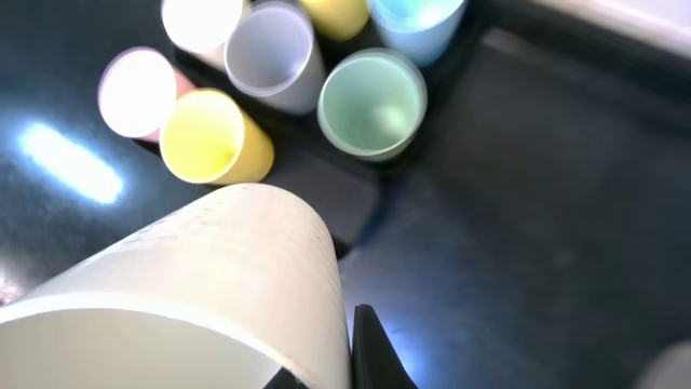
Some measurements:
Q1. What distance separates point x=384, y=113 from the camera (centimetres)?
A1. 32.3 cm.

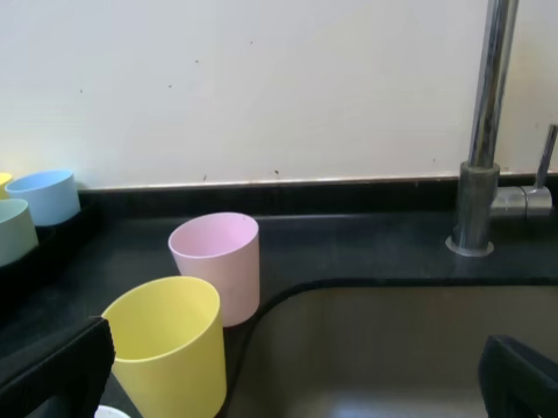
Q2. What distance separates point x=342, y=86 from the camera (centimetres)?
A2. 44.6 cm.

